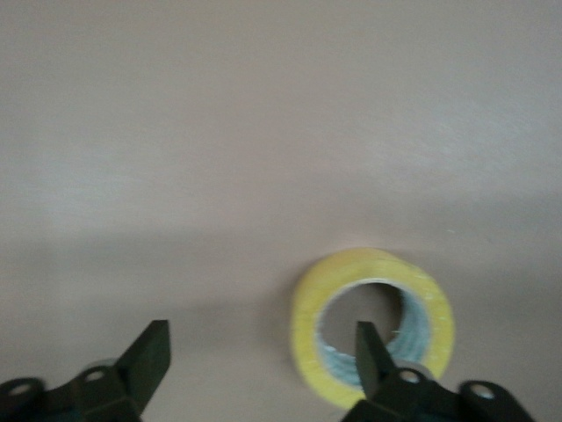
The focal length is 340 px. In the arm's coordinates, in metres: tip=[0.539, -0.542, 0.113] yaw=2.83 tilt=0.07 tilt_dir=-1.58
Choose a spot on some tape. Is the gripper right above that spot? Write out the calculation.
Tape: pixel (306, 323)
Spot straight below the gripper: (274, 288)
Offset right in the image: about 0.023 m
Offset up in the image: about -0.014 m
Image right, in the arm's axes = (cos(yaw), sin(yaw)) = (cos(2.83), sin(2.83)) = (-0.952, 0.307)
Image up, in the arm's axes = (-sin(yaw), cos(yaw)) = (-0.307, -0.952)
Move = offset right * image right + offset up * image up = 0.023 * (-0.952, 0.307) + (-0.014) * (-0.307, -0.952) = (-0.018, 0.020) m
Target = tip + move = (0.539, -0.542) + (-0.018, 0.020) = (0.521, -0.522) m
Length of the move = sqrt((-0.018)^2 + 0.020^2) = 0.027 m
Lined up (within 0.02 m)? 0.027 >= 0.02, so no
